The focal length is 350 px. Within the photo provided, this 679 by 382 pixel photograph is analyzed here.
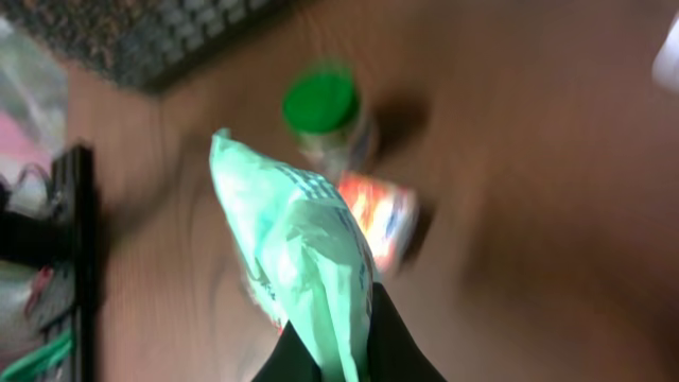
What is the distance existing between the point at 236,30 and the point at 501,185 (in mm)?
430

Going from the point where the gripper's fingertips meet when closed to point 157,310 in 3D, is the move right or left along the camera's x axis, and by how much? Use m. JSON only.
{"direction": "left", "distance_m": 0.183}

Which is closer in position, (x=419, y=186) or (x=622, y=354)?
(x=622, y=354)

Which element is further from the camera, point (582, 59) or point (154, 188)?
point (154, 188)

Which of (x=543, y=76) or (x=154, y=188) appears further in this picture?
(x=154, y=188)

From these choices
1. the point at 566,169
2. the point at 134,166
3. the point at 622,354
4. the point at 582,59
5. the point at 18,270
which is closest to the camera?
the point at 622,354

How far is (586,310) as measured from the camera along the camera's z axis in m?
0.218

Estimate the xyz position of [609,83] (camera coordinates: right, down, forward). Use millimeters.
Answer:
(221, -86, 276)

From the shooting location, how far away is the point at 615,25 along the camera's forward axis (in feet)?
0.970

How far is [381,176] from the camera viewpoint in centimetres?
31.9

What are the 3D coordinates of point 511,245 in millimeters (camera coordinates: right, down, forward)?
(129, 41, 251)

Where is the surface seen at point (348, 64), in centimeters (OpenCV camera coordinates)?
(1.4, -14.6, 40.2)

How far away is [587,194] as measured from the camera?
0.810 ft

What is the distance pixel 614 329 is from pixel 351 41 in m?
0.370

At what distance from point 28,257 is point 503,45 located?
0.559 meters

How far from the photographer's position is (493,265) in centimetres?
25.0

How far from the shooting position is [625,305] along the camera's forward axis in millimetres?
212

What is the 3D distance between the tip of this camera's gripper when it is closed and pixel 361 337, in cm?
2.8

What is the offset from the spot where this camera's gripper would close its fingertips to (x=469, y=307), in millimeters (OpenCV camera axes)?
(95, 49, 149)

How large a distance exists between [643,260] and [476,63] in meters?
0.213

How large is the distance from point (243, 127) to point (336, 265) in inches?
14.99

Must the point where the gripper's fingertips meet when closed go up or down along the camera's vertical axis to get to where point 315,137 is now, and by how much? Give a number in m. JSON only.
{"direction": "up", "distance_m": 0.077}

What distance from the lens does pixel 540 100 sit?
0.957 feet

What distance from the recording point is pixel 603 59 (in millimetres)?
287

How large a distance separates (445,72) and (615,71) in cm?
13.8

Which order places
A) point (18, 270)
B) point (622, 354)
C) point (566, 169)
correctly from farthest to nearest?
1. point (18, 270)
2. point (566, 169)
3. point (622, 354)

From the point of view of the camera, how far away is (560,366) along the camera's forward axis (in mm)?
211
